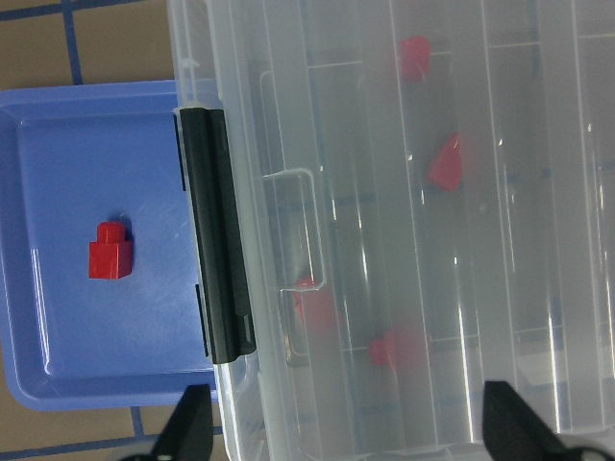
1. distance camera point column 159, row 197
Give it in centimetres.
47.0
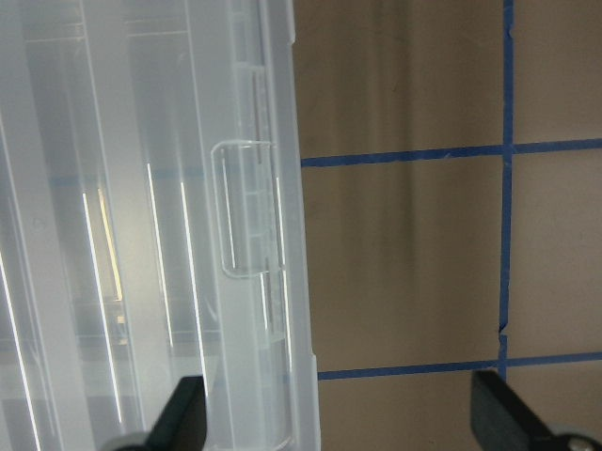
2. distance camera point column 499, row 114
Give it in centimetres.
44.8
